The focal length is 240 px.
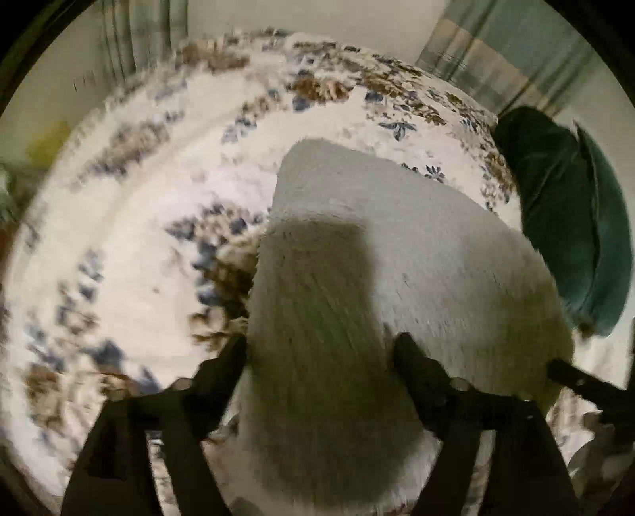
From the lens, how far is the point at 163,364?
8.76 inches

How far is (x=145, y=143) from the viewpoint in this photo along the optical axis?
1.041 ft

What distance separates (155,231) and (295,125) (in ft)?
1.02

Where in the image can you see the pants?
(397, 246)

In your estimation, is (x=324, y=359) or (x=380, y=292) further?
(x=380, y=292)

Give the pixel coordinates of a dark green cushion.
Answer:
(564, 214)

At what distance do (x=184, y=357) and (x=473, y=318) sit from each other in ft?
0.94

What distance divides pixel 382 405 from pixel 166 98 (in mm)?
654

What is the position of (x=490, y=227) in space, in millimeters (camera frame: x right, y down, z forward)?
(156, -38, 180)

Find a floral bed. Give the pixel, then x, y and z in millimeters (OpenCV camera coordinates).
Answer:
(139,206), at (-268, -92, 278)

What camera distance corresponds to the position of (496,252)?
0.17m

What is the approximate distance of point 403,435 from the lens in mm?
102

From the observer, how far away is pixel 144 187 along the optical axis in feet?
0.95

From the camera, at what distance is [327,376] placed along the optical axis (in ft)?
0.34

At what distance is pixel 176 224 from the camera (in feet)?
0.94

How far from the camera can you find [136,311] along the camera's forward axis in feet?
0.77

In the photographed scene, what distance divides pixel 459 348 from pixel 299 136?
1.342 ft

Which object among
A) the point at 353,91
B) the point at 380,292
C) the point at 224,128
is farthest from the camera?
the point at 353,91

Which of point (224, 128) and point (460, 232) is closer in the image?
point (460, 232)

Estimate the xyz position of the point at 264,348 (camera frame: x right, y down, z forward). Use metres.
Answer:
(-0.026, 0.037, 0.108)
